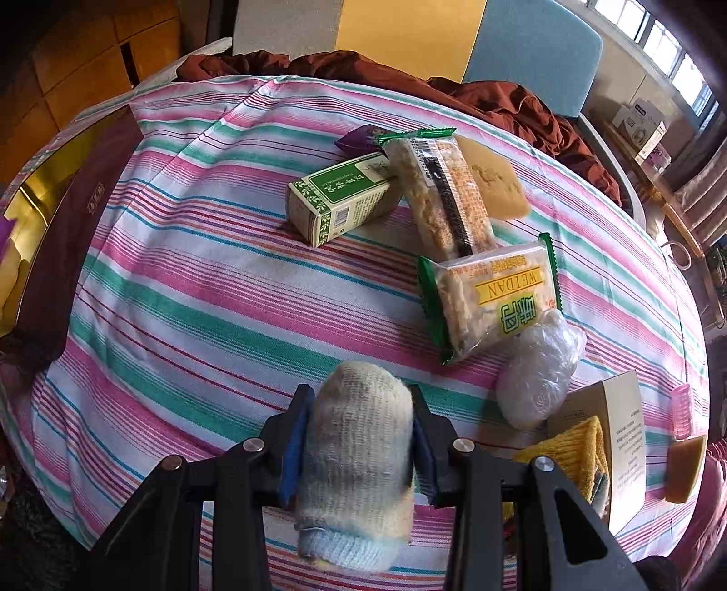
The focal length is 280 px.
The point at column 433, row 395 sits 14 cm from the camera.
The knitted roll located at column 359, row 455 sits 8 cm from the camera.
A string stretched from the point at column 456, row 428 to the knitted roll located at column 359, row 455 would measure 7 cm.
The depth of the point at column 375, row 555 is 6 cm.
